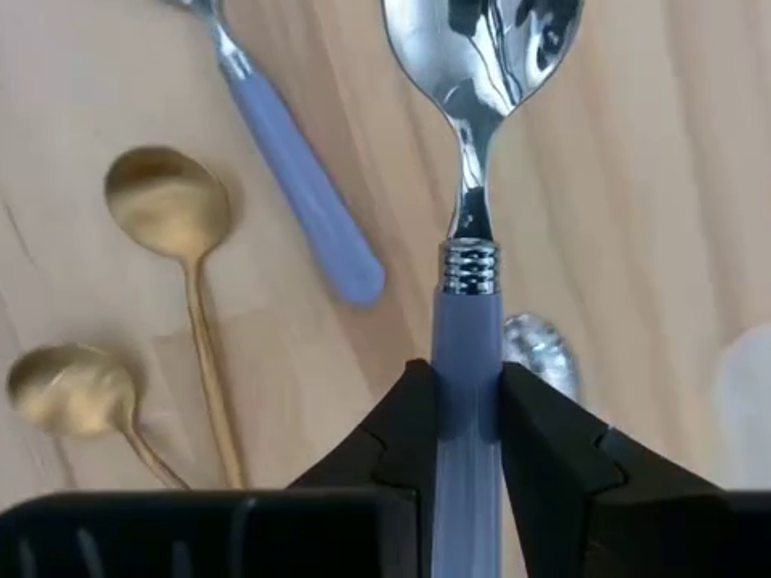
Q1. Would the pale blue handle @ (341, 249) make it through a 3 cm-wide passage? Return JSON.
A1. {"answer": true}

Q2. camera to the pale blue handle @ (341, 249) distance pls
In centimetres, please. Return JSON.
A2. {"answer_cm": 18.3}

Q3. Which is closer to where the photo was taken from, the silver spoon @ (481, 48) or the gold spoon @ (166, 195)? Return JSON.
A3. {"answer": "silver spoon"}

